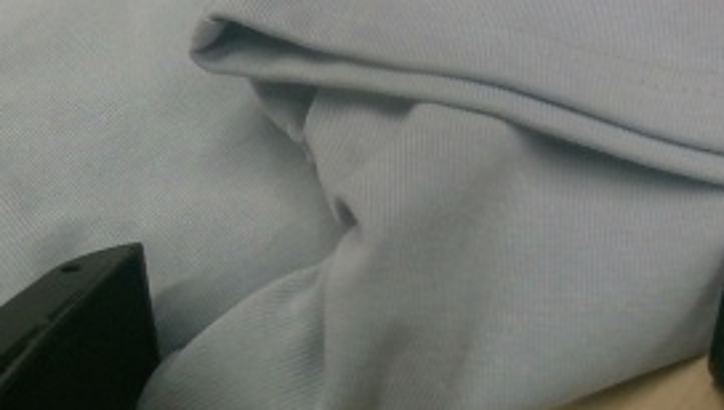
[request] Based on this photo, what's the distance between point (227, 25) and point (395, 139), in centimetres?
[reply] 3.9 centimetres
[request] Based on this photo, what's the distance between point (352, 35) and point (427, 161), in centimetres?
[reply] 2.7 centimetres
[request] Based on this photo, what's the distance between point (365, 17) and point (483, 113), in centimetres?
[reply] 2.8 centimetres
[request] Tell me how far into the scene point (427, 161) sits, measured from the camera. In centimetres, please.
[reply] 8.7 centimetres
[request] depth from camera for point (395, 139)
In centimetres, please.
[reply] 9.0 centimetres
